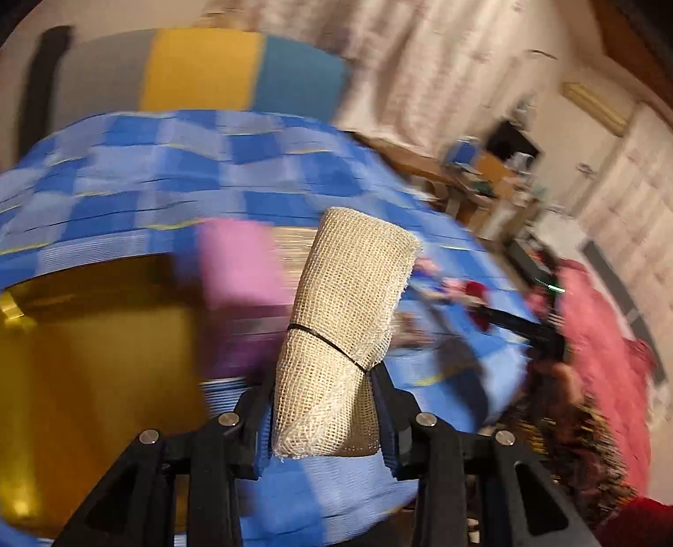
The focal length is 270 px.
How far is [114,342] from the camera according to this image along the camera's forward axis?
0.224 meters

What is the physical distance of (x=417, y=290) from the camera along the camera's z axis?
1.625 ft

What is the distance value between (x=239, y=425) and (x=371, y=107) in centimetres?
144.8

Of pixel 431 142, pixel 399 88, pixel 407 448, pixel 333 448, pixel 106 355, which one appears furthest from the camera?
pixel 431 142

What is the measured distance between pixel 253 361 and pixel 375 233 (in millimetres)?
192

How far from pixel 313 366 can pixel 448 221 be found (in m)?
0.900

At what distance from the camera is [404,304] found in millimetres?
466

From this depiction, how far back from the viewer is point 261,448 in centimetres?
6.4

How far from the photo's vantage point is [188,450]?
0.056 meters

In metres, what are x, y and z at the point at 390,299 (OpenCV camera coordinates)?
(0.023, 0.011, 0.115)

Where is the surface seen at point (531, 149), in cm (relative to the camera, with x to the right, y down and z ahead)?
(192.9, -126.8, 198.3)

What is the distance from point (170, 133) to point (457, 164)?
1875 mm

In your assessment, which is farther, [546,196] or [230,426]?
[546,196]

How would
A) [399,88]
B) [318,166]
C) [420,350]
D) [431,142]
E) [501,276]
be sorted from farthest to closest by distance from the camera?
[431,142], [399,88], [501,276], [318,166], [420,350]

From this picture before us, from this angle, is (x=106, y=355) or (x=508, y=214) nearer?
(x=106, y=355)

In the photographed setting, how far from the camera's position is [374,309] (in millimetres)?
112

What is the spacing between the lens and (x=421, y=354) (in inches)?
15.47

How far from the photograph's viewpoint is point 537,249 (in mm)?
2273

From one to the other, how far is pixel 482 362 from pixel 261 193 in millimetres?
558

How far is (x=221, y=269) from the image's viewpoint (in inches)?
7.59

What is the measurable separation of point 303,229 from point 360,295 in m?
0.221

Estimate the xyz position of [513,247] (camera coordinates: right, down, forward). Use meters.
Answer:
(1.861, -0.307, 2.431)

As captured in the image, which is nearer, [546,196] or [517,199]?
[517,199]
